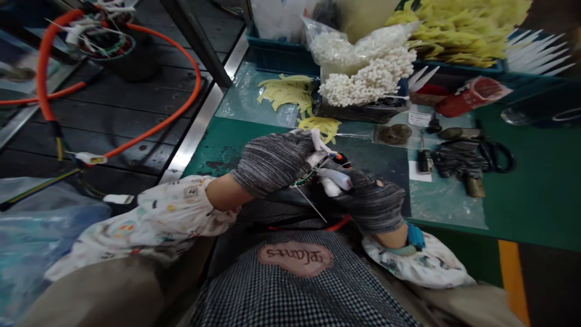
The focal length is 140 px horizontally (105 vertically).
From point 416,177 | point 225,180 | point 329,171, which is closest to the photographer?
point 225,180

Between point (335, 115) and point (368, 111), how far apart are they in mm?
76

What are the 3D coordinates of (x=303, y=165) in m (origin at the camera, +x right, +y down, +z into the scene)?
(0.020, 0.002, 0.190)

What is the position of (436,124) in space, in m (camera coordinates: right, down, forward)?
(0.370, -0.134, 0.356)

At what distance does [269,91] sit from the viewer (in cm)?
38.2

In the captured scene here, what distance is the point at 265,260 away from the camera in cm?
20.9

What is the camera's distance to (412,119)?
14.63 inches

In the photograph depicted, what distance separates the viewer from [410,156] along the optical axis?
0.345m

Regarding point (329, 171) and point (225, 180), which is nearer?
point (225, 180)

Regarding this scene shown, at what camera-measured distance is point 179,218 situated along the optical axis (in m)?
0.161

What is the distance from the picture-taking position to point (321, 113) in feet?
1.140

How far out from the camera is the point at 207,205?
0.176m

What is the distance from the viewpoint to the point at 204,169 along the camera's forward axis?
331mm

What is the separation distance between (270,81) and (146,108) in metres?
0.341

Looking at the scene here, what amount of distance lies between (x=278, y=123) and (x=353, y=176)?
0.253 m

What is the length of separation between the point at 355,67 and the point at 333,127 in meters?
0.148

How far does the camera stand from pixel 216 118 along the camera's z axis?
0.358 m

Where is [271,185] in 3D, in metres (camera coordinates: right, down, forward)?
(-0.021, 0.034, 0.175)

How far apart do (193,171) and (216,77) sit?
30.5cm

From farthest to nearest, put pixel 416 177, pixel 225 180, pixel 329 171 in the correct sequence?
pixel 416 177 > pixel 329 171 > pixel 225 180

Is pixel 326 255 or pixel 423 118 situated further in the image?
pixel 423 118

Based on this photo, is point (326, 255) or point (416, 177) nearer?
point (326, 255)

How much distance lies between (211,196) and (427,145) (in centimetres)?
47.5
